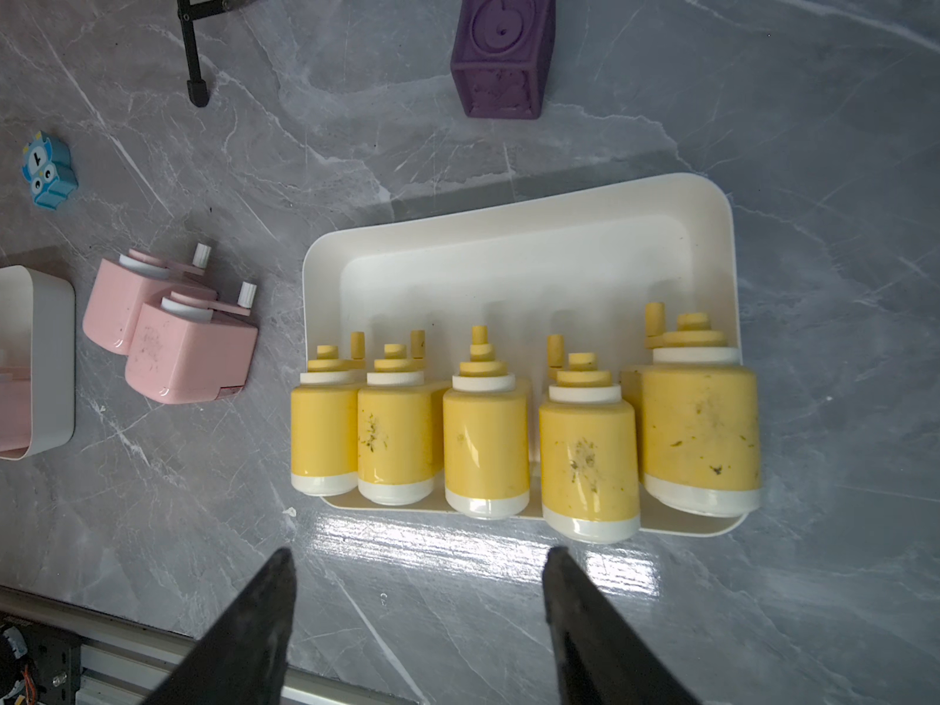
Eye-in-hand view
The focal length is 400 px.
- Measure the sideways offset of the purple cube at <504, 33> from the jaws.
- 4.9 centimeters right
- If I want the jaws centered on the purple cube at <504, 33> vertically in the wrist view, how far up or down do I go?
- 13.9 centimeters up
